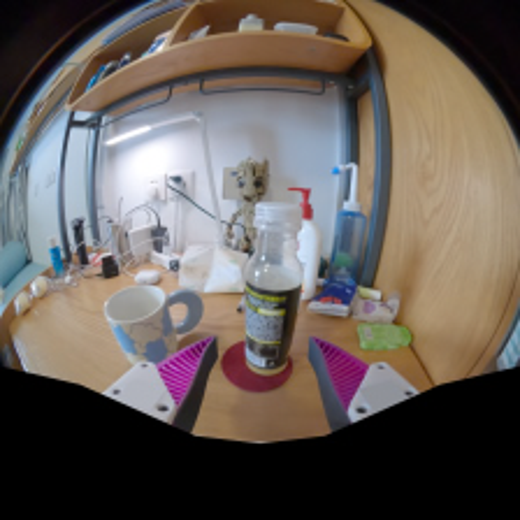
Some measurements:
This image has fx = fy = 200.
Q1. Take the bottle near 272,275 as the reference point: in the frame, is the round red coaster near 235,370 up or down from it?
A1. Down

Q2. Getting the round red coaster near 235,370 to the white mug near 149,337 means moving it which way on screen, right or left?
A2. Left

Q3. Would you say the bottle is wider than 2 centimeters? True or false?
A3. True

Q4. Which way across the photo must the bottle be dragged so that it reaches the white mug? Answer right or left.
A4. Left

